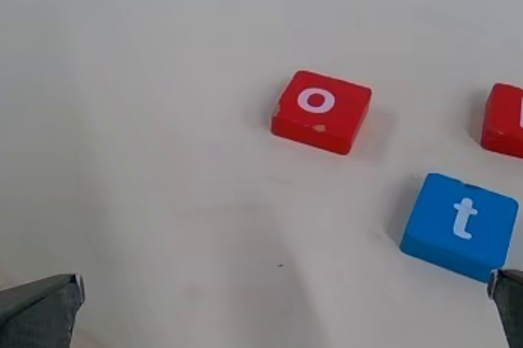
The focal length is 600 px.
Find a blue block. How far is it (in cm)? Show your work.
Location: (460, 222)
Edge pixels: (414, 210), (509, 244)
Size in the image = √((509 − 414)² + (244 − 210)²) = 101 px
Real size ≈ 3.0 cm
Depth = focal length × real size / size in the image = 600 × 3.0 / 101 = 17.8 cm
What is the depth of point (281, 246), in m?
0.195
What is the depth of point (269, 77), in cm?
24.4
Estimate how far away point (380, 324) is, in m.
0.178
